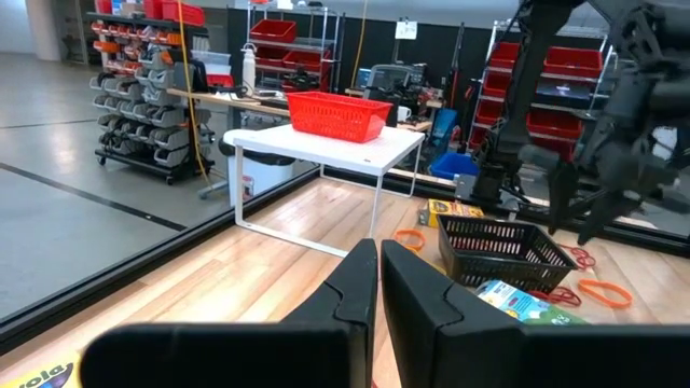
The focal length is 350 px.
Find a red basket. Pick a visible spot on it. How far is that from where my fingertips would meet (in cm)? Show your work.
Where the fingertips would meet: pixel (380, 258), depth ~ 11.0 cm
Red basket: pixel (343, 118), depth ~ 54.0 cm
Ahead = object depth - fingertip depth = 54.0 - 11.0 = 43.0 cm
Right of the fingertips ~ -1.7 cm
Down from the fingertips ~ -14.1 cm
Distance = sqrt(ahead**2 + right**2 + down**2) = sqrt(43.0**2 + (-1.7)**2 + (-14.1)**2) = 45.3 cm
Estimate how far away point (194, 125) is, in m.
2.645
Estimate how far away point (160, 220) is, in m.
2.193
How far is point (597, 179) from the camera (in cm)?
40.2
